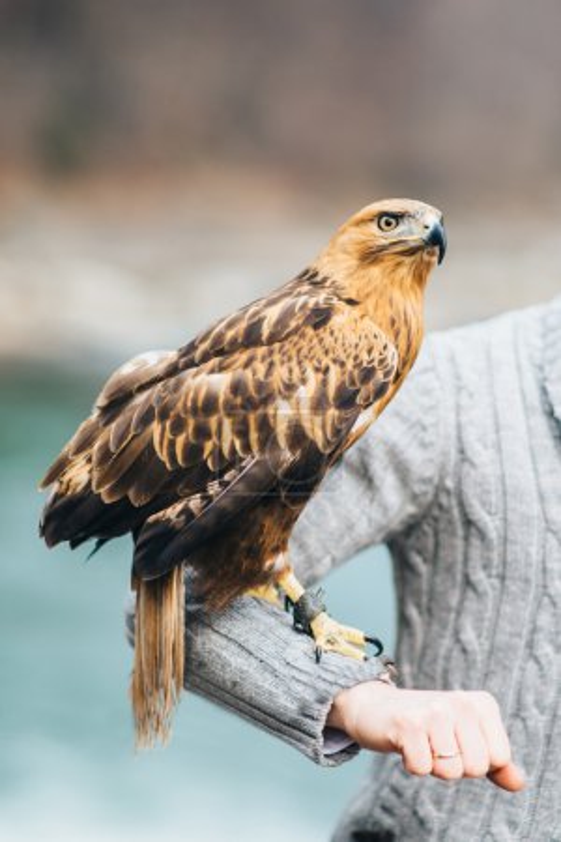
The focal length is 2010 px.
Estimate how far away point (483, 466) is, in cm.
237.6
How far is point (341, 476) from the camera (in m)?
2.325
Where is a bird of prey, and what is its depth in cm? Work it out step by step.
Location: (244, 440)
Opposite edges: (135, 721), (412, 201)
Size in the image = √((412 - 135)² + (721 - 201)²) = 589 px
True size ≈ 52.0 cm
Depth = focal length · true size / size in the image = 2010 · 52.0 / 589 = 177.5 cm
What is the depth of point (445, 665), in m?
2.423
